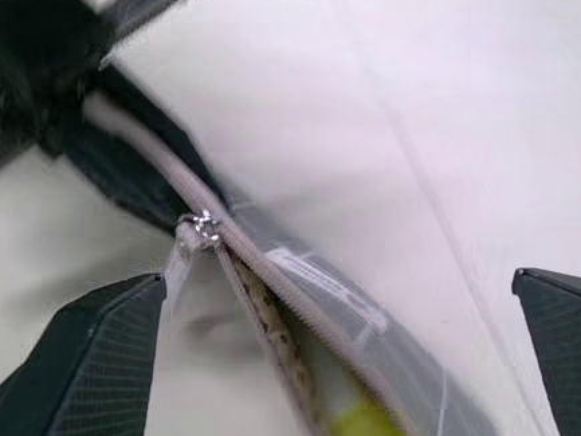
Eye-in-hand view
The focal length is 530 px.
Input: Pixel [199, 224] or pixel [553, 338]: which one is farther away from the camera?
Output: Pixel [199, 224].
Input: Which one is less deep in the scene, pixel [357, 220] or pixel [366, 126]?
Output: Pixel [357, 220].
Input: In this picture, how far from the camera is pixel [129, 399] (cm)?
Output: 7.8 cm.
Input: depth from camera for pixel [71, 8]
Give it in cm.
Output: 15.5 cm.
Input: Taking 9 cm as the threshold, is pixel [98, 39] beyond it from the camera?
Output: Yes.
